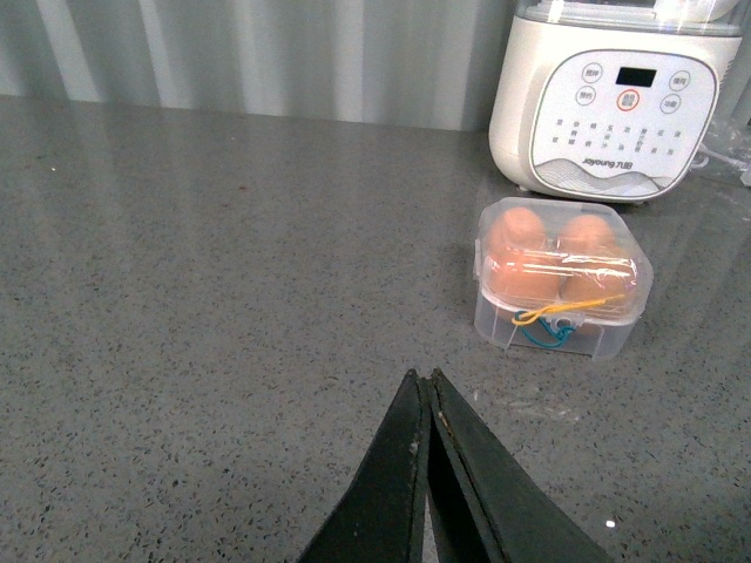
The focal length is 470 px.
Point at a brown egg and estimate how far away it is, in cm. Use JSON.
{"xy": [588, 233], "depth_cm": 30.3}
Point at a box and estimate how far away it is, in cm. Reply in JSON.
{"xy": [561, 269], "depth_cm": 28.1}
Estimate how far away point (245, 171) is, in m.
0.548
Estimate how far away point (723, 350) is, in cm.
31.7
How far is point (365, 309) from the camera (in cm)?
33.3
